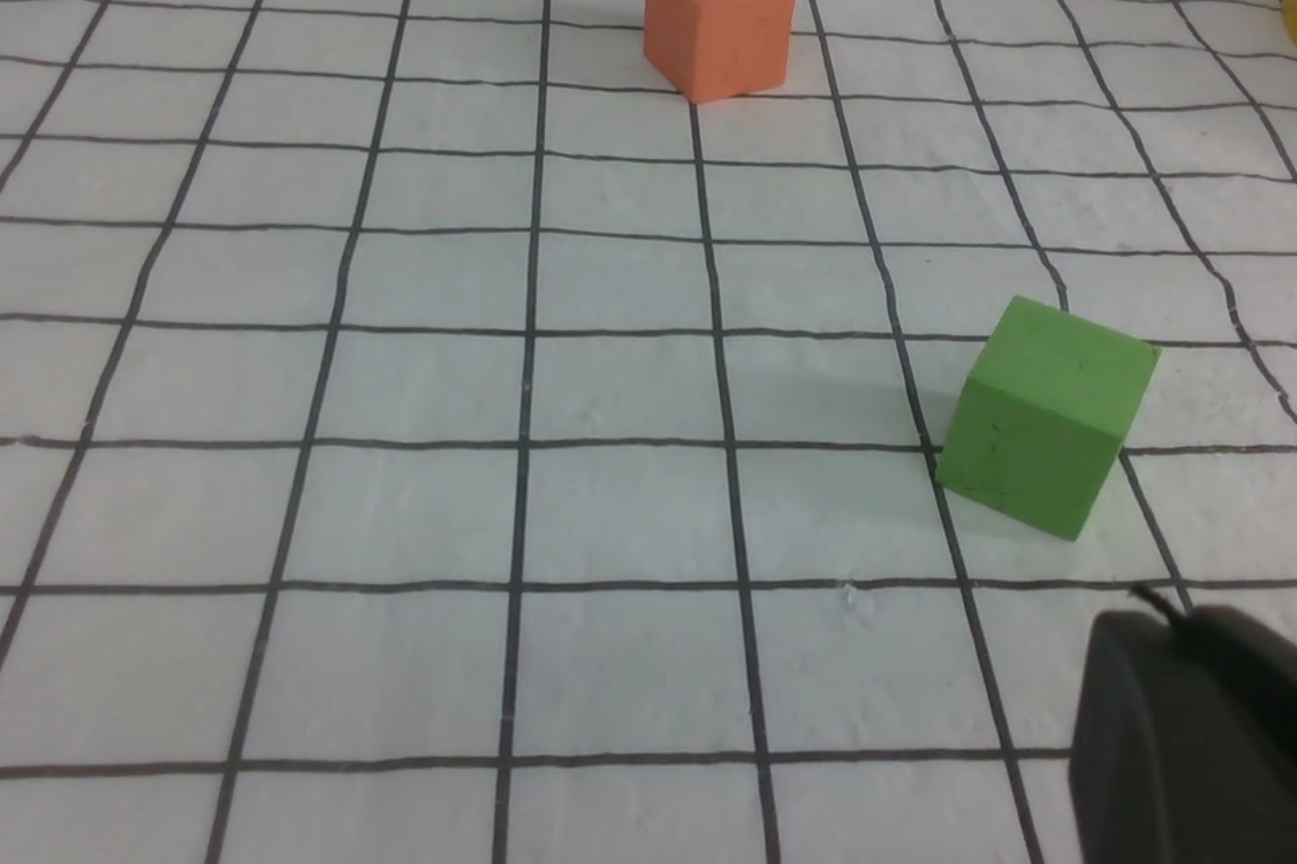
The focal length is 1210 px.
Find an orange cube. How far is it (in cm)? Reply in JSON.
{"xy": [720, 19], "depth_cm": 41.0}
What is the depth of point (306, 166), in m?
0.384
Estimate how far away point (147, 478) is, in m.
0.291
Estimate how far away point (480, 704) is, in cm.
25.4
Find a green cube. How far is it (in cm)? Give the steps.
Pixel: (1048, 417)
Endpoints: (1003, 514), (1083, 319)
Size in the image = √((1083 − 1003)² + (514 − 319)²) = 211 px
True size ≈ 5.1 cm
Depth = focal length × true size ÷ size in the image = 1210 × 5.1 ÷ 211 = 29.2 cm
